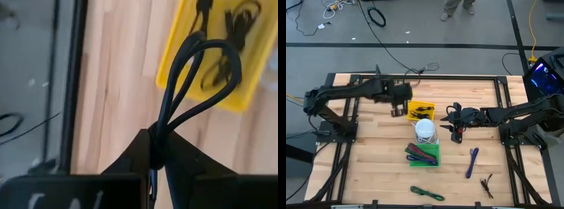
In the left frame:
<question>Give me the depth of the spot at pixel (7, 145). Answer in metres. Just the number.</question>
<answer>1.814</answer>
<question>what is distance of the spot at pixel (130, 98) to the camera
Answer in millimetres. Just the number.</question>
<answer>331</answer>
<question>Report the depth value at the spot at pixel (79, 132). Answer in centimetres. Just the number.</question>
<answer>38.1</answer>
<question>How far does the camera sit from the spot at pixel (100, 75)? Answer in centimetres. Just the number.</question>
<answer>35.3</answer>
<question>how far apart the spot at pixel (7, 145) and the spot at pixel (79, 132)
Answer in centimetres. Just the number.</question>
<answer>187.7</answer>
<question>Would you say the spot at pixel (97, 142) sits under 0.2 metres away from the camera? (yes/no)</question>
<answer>no</answer>
